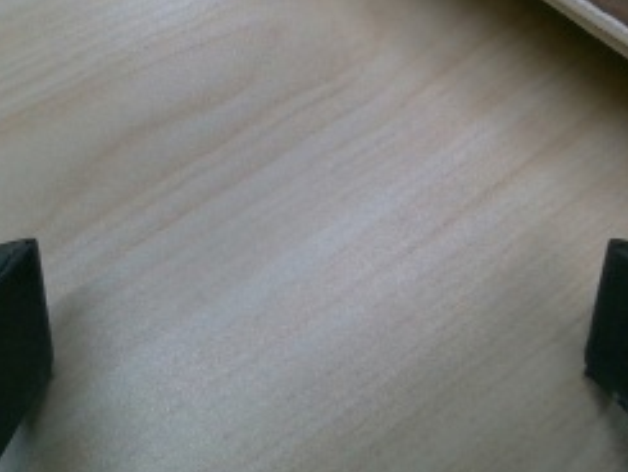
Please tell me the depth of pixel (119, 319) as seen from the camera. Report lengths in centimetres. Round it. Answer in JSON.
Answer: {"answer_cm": 10}
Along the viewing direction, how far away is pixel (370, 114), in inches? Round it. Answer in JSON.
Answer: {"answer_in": 5}
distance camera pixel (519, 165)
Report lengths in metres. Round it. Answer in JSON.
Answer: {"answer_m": 0.13}
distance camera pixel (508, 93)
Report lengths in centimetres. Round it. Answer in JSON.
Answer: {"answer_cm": 14}
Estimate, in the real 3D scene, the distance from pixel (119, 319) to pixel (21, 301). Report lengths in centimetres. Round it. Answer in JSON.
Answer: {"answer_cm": 3}
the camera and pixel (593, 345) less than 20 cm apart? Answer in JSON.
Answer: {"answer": true}
